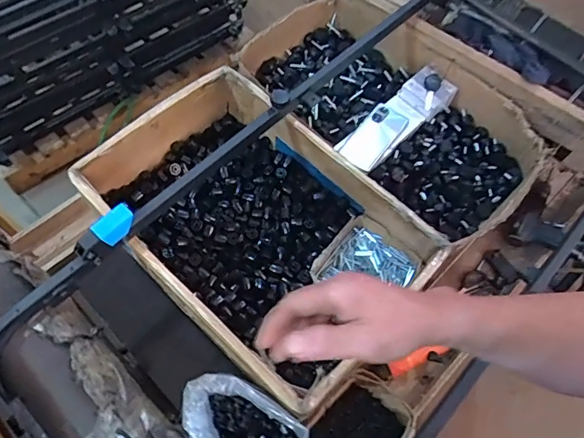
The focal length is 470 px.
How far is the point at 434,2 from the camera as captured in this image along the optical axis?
36.73 inches

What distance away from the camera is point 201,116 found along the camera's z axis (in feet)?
3.008

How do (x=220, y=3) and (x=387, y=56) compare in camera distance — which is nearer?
(x=387, y=56)

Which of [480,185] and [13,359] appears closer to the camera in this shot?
[13,359]

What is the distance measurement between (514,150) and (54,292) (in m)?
0.823

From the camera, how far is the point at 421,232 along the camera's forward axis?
0.735m

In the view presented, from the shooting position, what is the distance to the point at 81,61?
1.811m

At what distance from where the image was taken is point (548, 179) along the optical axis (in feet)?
3.301

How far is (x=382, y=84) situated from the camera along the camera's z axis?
101.3 centimetres

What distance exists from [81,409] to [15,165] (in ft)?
4.205

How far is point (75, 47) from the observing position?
185.4cm

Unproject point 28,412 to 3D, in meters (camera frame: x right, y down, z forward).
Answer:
(-0.310, 0.228, 0.559)

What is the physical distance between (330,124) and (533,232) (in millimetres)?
457

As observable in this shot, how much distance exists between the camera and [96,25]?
5.231ft

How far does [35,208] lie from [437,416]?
1.571 metres

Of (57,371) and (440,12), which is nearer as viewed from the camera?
(57,371)

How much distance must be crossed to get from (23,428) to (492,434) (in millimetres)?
845

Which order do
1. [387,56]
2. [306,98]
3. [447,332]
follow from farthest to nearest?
[387,56], [306,98], [447,332]

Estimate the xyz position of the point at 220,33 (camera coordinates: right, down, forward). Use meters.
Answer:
(-0.282, -0.729, 1.869)

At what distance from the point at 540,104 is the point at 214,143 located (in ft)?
2.018

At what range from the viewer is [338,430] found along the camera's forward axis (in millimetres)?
761

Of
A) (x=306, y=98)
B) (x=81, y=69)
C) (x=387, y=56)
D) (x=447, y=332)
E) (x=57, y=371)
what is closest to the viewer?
(x=447, y=332)

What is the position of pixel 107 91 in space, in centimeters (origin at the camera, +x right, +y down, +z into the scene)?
(-71.2, -49.3, 184.2)
